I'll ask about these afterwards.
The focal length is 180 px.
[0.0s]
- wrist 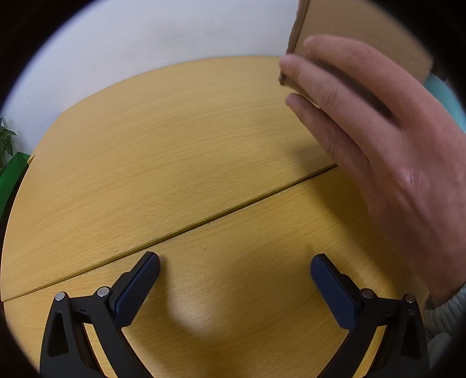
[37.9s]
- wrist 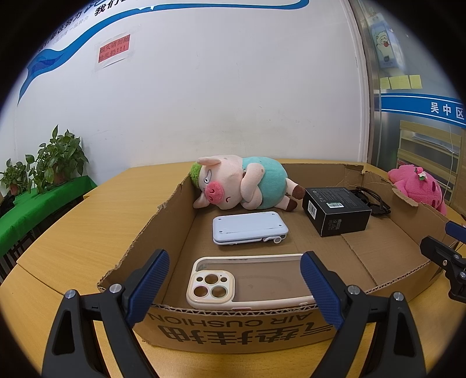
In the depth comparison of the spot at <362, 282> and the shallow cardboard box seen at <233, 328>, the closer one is the shallow cardboard box seen at <233, 328>.
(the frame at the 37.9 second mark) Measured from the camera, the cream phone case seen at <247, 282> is 18.9 centimeters away.
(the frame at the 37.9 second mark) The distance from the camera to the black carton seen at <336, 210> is 24.4 centimeters.
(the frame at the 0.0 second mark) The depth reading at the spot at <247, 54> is 66.6 centimeters.
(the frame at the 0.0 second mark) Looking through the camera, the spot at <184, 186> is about 14.5 centimeters away.
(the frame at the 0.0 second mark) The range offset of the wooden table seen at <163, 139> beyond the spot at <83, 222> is 6.4 centimeters.
